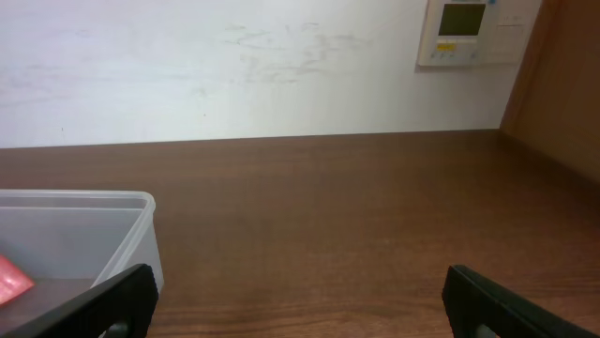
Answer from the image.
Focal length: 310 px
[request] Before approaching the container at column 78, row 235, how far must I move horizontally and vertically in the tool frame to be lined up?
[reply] left 20.5 cm, down 10.2 cm
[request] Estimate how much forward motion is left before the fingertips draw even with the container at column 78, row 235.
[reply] approx. 15.6 cm
